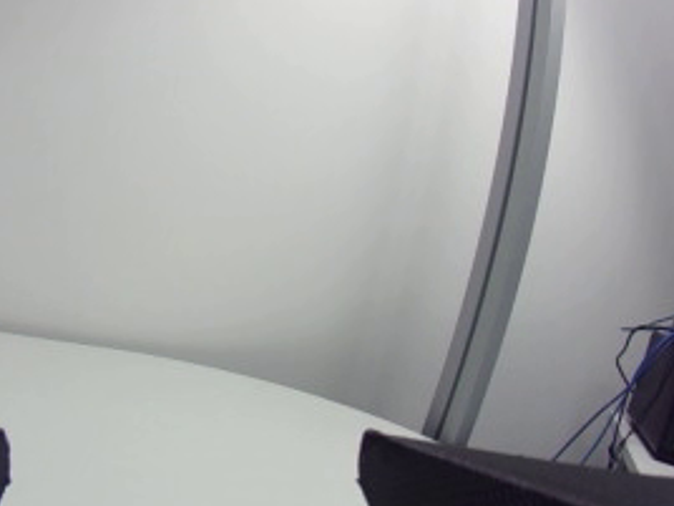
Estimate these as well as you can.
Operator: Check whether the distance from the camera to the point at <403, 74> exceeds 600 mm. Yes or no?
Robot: Yes.
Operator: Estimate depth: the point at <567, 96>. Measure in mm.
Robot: 1058 mm.
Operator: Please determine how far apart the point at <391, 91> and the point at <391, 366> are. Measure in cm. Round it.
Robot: 46 cm.
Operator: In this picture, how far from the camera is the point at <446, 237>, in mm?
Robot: 982 mm.
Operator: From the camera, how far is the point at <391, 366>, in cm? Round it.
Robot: 98 cm.
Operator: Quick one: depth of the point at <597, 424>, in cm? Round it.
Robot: 124 cm.
